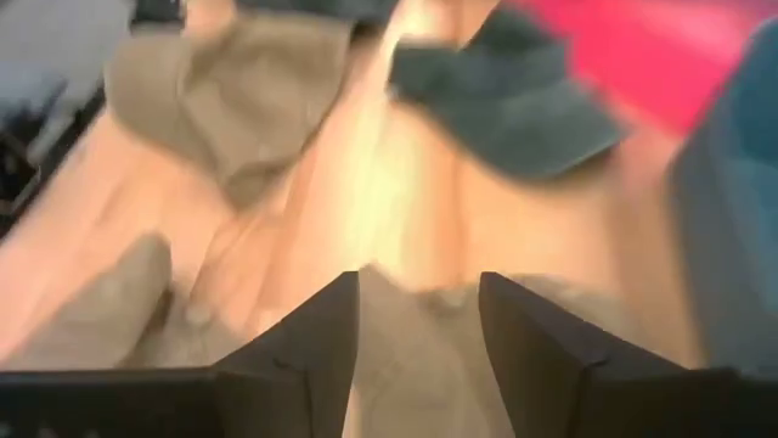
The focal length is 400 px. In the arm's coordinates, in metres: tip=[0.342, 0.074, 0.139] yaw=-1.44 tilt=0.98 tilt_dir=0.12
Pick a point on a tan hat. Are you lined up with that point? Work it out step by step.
Tan hat: pixel (413, 353)
Spot straight below the gripper: (398, 400)
Offset right in the picture ≈ 0.009 m
Offset up in the picture ≈ 0.024 m
Picture right, in the arm's axes = (cos(yaw), sin(yaw)) = (cos(-1.44), sin(-1.44)) = (0.130, -0.991)
Picture up, in the arm's axes = (-sin(yaw), cos(yaw)) = (0.991, 0.130)
Move = offset right * picture right + offset up * picture up = 0.009 * (0.130, -0.991) + 0.024 * (0.991, 0.130) = (0.025, -0.006) m
Goal = tip + move = (0.342, 0.074) + (0.025, -0.006) = (0.367, 0.068) m
Distance to move = sqrt(0.025^2 + (-0.006)^2) = 0.026 m
Lined up (within 0.02 m)? 0.026 >= 0.02, so no
